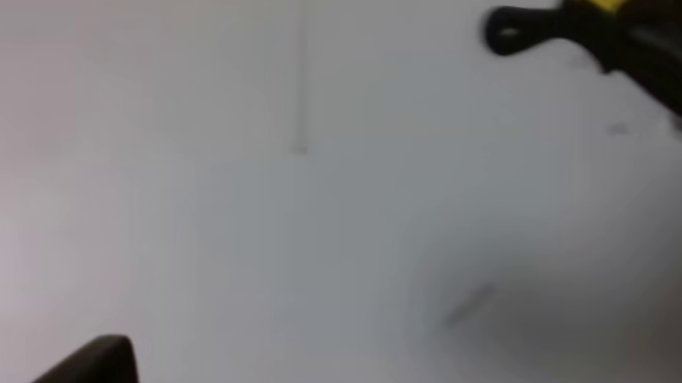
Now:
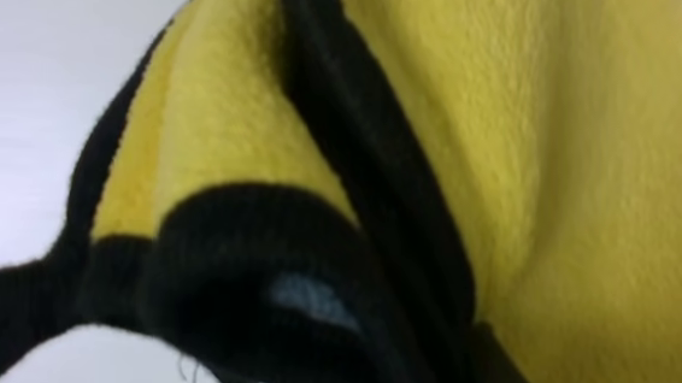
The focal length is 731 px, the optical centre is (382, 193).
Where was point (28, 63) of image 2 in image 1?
out of view
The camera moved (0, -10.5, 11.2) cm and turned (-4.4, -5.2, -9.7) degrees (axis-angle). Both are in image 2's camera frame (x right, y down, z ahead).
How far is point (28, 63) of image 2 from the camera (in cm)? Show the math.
Match in image 1: out of view, so can't triangulate
Depth by eye ≈ 20.2 cm
